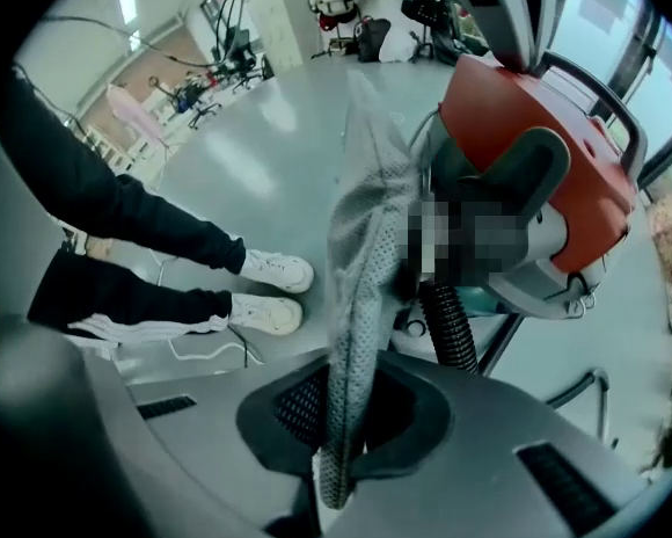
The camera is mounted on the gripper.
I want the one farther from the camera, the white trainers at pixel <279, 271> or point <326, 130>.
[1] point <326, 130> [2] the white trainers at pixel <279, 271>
[1] point <326, 130>
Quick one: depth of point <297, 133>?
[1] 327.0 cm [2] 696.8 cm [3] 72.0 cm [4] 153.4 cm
[3] 72.0 cm
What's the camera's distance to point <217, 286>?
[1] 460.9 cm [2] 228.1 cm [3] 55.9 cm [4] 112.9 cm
[3] 55.9 cm
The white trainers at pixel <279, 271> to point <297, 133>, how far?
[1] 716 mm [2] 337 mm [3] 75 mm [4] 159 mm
[1] 716 mm
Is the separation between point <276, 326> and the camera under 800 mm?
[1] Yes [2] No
[1] Yes
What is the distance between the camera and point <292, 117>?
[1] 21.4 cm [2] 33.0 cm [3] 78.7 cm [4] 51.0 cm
[3] 78.7 cm
